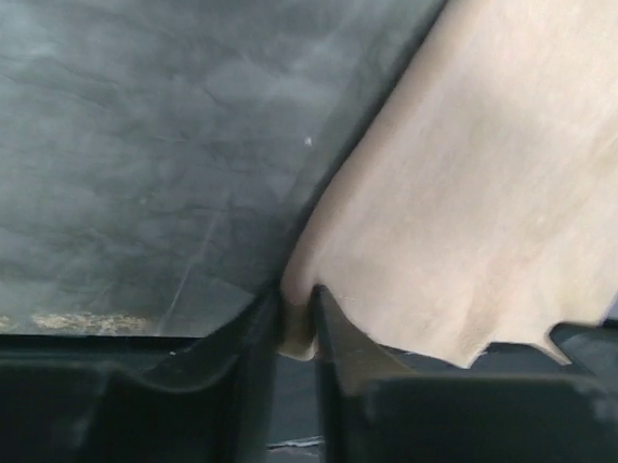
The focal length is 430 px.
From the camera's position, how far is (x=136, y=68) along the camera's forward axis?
0.299 ft

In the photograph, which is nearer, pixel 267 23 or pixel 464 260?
pixel 267 23

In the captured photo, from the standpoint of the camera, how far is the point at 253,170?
117mm

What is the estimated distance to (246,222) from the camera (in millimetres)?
127

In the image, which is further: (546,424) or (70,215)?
(70,215)

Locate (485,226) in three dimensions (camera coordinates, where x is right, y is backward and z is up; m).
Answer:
(0.066, -0.158, 0.002)

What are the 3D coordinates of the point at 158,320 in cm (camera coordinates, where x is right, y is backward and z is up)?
(-4.9, -13.8, -2.9)

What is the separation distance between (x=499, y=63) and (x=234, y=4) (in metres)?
0.075

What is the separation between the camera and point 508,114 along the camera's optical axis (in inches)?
5.14

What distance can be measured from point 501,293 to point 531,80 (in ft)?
0.326

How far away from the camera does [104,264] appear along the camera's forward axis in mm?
118

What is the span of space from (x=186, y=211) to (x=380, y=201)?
58mm

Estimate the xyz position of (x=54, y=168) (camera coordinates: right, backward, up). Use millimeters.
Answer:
(-58, -97, 15)

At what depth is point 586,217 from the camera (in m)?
0.183

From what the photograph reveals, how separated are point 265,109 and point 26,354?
0.102 meters

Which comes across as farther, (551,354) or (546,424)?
(551,354)

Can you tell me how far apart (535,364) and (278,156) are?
0.249m

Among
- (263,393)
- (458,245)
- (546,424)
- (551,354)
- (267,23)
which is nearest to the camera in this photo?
(546,424)

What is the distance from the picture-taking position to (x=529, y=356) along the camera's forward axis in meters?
0.268

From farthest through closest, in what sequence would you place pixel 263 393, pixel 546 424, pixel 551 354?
pixel 551 354, pixel 263 393, pixel 546 424

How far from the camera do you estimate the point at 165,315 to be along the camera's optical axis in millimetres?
137

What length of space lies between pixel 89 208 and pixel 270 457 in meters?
0.159

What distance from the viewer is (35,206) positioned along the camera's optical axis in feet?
0.330
